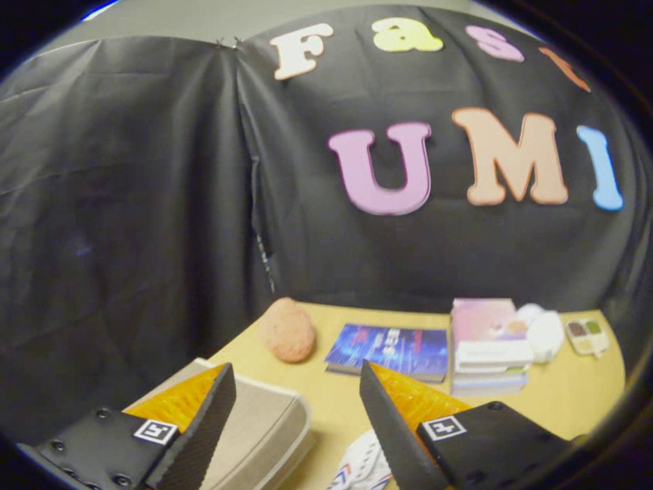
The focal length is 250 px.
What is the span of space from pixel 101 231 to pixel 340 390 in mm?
787

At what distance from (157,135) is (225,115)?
1.073 ft

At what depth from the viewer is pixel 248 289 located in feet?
3.21

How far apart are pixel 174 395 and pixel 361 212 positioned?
87.7cm

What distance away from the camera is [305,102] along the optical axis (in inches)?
34.12

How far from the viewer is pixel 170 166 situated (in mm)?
684

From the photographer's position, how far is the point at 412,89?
69.9cm

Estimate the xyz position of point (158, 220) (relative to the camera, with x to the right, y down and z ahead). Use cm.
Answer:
(-50.8, -10.0, 65.1)

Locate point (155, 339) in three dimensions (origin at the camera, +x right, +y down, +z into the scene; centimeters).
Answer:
(-53.1, 32.9, 61.0)

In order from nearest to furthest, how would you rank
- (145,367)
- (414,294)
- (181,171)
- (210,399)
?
1. (210,399)
2. (145,367)
3. (181,171)
4. (414,294)

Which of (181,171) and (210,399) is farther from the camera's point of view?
(181,171)

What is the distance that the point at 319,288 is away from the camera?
41.58 inches

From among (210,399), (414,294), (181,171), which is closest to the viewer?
(210,399)

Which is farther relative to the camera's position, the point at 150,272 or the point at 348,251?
the point at 348,251

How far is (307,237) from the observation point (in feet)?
3.37

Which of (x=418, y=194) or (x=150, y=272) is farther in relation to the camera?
(x=418, y=194)

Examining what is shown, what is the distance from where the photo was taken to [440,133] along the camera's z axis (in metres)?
0.72

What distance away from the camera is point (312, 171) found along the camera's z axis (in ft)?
3.09

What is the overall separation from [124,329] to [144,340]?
8.2 cm

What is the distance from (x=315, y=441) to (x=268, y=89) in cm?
135.3

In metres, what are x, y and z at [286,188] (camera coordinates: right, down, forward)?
(-0.156, -0.264, 0.994)

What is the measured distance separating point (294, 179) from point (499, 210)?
776 millimetres

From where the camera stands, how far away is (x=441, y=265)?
83.9 centimetres
